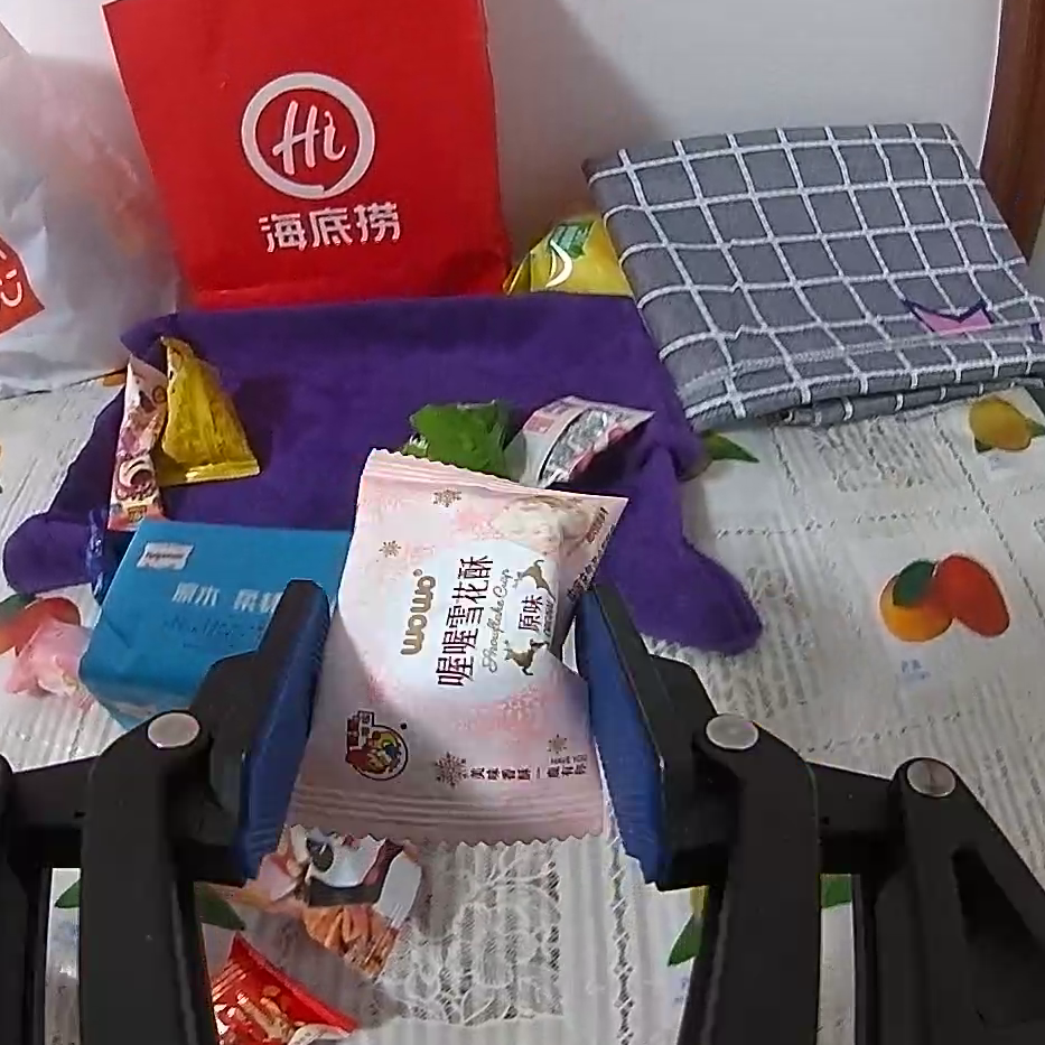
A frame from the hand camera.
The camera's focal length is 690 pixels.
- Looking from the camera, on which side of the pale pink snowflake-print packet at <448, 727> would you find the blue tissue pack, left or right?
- Left
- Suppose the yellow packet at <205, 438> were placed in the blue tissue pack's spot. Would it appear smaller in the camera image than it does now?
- No
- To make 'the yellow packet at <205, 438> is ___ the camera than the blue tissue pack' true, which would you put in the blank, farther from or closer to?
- Farther from
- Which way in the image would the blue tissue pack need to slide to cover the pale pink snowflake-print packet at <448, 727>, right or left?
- Right
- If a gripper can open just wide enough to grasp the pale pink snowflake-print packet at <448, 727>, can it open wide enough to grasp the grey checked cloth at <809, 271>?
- No
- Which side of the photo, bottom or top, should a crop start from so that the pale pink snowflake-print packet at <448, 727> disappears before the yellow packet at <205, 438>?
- Bottom
